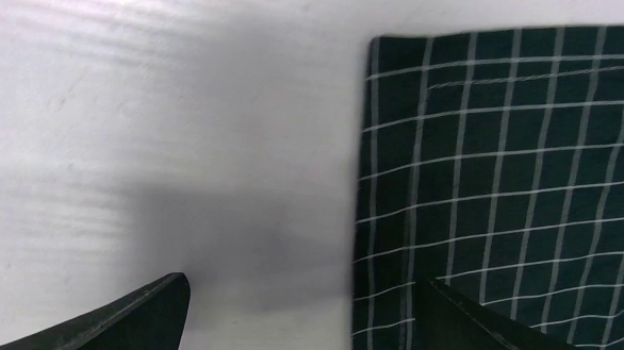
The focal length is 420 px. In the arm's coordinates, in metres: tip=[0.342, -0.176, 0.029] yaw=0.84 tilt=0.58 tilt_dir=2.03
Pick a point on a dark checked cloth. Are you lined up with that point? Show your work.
Dark checked cloth: pixel (510, 161)
Going straight down, the gripper lands at: (296, 274)
Offset right in the image ≈ 0.078 m
Offset up in the image ≈ 0.042 m
Image right, in the arm's axes = (cos(yaw), sin(yaw)) = (cos(0.84), sin(0.84)) = (0.667, 0.745)
Image up, in the arm's axes = (-sin(yaw), cos(yaw)) = (-0.745, 0.667)
Move = offset right · image right + offset up · image up = 0.078 · (0.667, 0.745) + 0.042 · (-0.745, 0.667) = (0.021, 0.086) m
New position = tip + move = (0.342, -0.176) + (0.021, 0.086) = (0.363, -0.090) m
Distance to move = √(0.021² + 0.086²) = 0.089 m
Lined up (within 0.02 m)? 0.089 ≥ 0.02, so no
